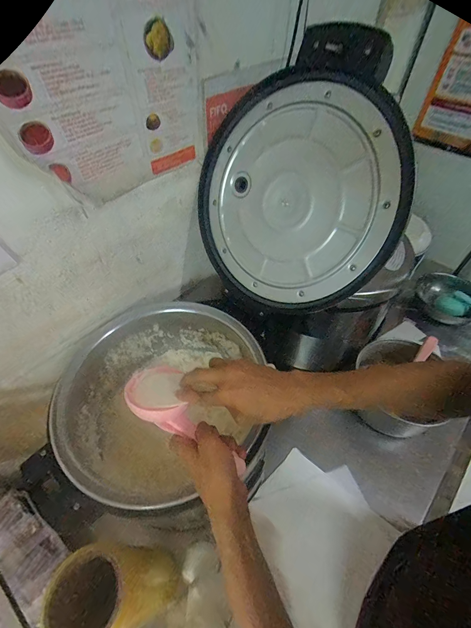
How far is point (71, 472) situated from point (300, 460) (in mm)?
504

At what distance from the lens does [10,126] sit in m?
0.312

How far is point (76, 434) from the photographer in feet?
1.589

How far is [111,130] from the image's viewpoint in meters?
0.401

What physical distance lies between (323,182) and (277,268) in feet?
0.548

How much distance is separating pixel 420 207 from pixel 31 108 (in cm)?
45.5

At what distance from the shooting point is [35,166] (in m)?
0.342

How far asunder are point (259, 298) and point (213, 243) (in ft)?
0.482

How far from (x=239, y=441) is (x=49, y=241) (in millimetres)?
398

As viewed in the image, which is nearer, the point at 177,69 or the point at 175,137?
the point at 177,69

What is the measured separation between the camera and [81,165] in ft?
1.278

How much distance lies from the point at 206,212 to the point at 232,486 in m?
0.479

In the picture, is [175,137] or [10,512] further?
[10,512]

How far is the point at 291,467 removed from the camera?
0.689 m

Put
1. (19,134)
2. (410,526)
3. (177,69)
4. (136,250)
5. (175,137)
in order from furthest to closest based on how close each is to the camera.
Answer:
(410,526) → (136,250) → (175,137) → (177,69) → (19,134)

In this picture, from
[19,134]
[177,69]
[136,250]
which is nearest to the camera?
[19,134]

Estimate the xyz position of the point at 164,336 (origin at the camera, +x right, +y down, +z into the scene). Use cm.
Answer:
(-16.0, 5.1, 64.1)

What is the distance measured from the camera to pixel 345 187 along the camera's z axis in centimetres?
37.6

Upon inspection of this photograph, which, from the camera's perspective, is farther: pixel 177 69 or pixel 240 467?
pixel 177 69

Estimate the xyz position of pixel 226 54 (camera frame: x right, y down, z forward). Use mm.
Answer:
(-15, -436, 482)

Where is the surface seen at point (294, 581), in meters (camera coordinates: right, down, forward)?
(0.116, 0.527, 0.564)

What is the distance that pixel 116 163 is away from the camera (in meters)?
0.427

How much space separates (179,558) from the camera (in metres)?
0.562
